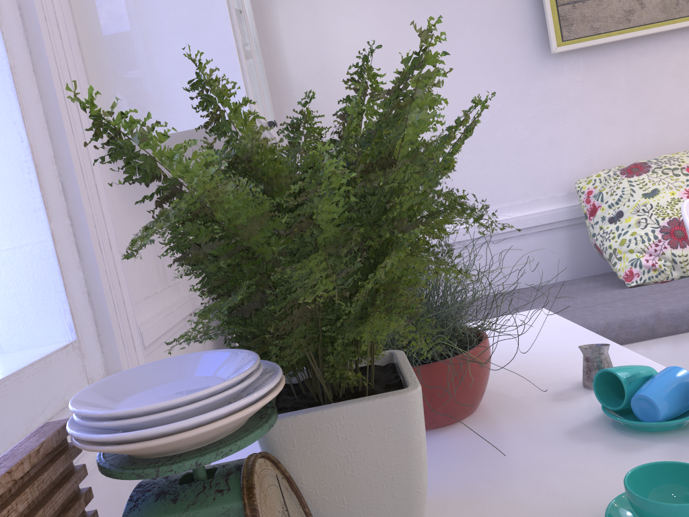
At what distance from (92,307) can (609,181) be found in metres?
1.90

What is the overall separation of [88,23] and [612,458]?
4.91ft

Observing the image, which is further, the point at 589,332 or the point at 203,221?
the point at 589,332

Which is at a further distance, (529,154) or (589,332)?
(529,154)

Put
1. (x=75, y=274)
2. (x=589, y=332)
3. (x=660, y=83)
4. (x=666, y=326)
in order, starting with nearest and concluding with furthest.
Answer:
(x=589, y=332), (x=75, y=274), (x=666, y=326), (x=660, y=83)

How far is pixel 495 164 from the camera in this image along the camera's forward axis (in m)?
2.50

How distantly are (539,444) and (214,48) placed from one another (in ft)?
4.00

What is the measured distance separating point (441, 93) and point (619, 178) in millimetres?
774

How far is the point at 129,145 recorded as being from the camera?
0.43m

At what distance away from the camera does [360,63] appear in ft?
8.03

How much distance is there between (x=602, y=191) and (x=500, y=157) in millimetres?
424

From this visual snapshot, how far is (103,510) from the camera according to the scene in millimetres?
1143

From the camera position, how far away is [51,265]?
1.24 metres

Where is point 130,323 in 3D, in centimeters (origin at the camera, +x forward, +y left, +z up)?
(145, 52, -16)

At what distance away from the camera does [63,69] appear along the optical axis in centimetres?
136

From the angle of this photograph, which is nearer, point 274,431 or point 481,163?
point 274,431

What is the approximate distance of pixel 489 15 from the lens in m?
2.44

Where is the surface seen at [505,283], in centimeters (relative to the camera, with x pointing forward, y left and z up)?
(254, -69, -11)

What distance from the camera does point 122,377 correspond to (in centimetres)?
50

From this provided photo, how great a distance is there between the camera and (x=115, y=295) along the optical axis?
1.40 metres

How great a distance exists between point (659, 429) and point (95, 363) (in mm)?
1102

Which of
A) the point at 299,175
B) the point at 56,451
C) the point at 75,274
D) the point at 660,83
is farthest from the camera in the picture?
the point at 660,83

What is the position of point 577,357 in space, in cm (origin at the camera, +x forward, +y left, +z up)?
(108, -42, -18)
